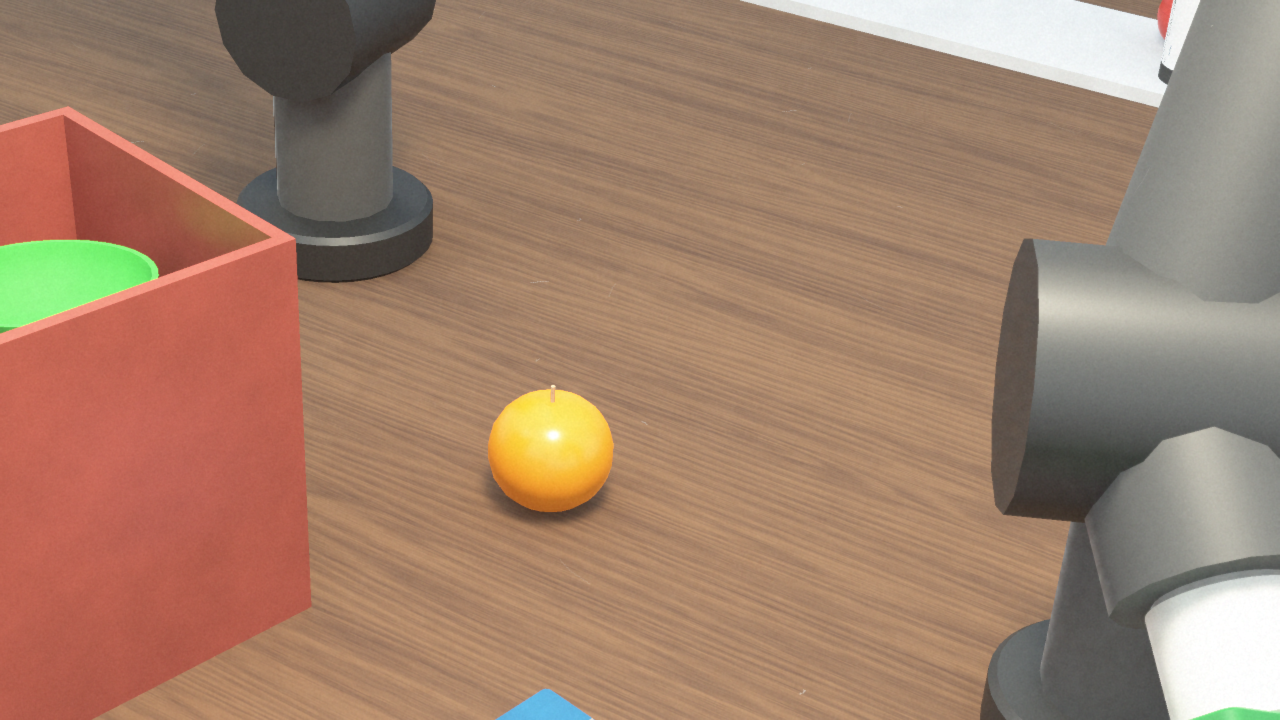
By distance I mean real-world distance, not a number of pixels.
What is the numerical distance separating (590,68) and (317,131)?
445mm

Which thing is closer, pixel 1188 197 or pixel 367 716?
pixel 1188 197

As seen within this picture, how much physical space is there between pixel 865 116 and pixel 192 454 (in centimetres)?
86.3

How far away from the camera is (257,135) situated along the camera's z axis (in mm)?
1516

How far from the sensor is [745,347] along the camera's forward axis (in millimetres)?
1267

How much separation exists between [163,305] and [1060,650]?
450 millimetres

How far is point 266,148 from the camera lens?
4.906 ft

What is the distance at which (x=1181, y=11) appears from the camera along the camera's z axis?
1650 millimetres

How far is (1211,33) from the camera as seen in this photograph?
595 mm

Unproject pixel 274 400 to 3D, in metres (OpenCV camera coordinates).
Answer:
(-0.179, 0.020, 0.925)

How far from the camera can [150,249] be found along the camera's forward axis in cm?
98.1

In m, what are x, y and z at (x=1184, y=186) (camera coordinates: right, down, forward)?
(0.169, -0.054, 0.587)

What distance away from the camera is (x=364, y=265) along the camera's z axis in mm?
1308

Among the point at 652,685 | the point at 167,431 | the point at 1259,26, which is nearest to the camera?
the point at 1259,26

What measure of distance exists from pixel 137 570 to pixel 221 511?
0.050 m

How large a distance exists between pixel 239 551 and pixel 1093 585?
16.46 inches

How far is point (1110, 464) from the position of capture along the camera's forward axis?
0.578m

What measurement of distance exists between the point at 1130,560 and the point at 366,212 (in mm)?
840

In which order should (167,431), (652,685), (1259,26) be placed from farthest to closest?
(652,685) > (167,431) > (1259,26)

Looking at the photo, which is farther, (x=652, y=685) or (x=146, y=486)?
(x=652, y=685)

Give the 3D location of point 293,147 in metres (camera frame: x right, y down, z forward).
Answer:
(-0.238, -0.146, 1.294)

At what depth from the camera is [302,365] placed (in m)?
1.216

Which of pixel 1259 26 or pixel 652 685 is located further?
pixel 652 685
